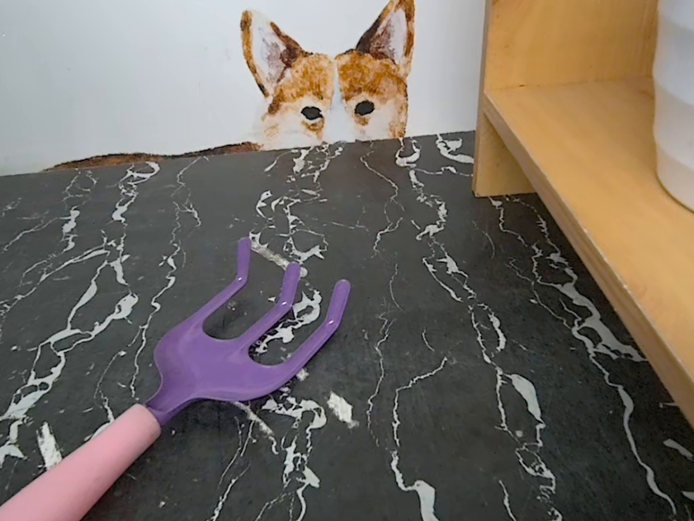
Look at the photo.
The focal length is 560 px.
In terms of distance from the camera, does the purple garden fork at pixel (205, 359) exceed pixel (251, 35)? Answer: No.
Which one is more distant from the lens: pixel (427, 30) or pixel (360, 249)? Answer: Pixel (427, 30).
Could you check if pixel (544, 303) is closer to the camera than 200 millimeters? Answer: No.
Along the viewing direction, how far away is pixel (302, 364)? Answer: 274 millimeters.
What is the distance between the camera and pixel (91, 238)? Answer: 384 millimeters.
